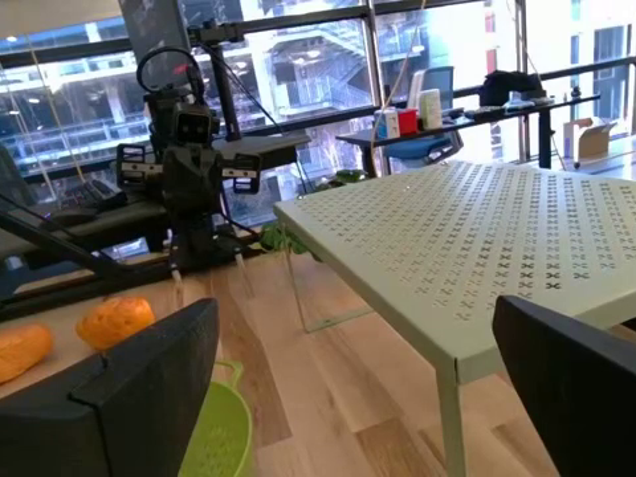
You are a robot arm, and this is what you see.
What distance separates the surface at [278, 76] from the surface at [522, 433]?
Between the surface at [278, 76] and the surface at [522, 433], the distance is 11.5 feet.
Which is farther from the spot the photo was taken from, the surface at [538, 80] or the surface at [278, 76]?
Comparing the surface at [538, 80] with the surface at [278, 76], the object at greater depth is the surface at [278, 76].
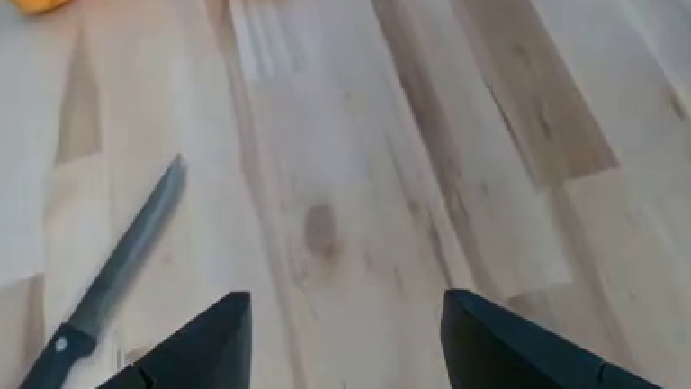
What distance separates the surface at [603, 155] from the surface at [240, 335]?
Between the surface at [603, 155] and the surface at [240, 335], the distance is 0.9 feet.
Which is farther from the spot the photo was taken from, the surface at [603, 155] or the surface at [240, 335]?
Comparing the surface at [603, 155] with the surface at [240, 335], the object at greater depth is the surface at [603, 155].
